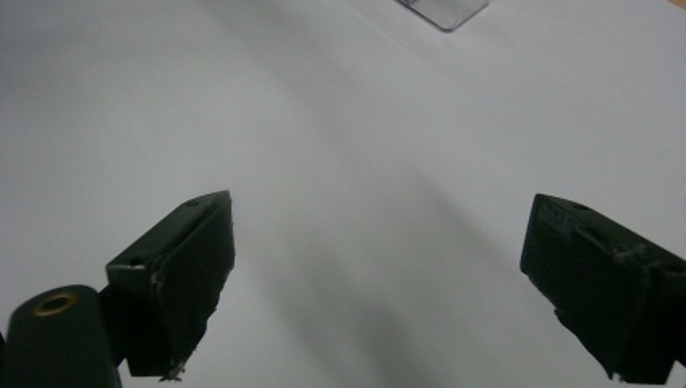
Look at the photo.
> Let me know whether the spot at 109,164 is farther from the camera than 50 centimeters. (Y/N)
N.
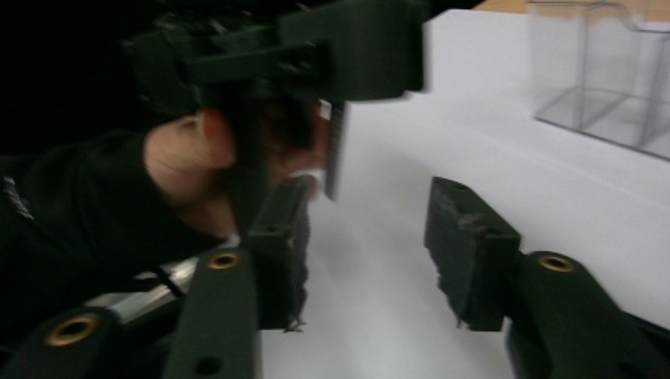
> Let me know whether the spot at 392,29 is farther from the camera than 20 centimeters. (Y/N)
N.
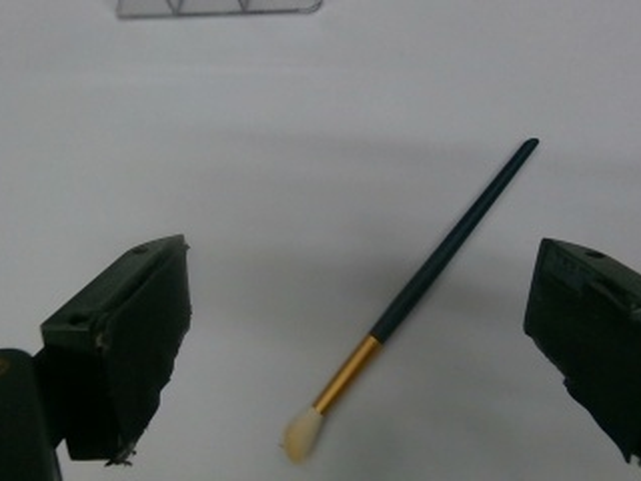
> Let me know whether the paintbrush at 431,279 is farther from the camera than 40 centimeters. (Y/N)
N.
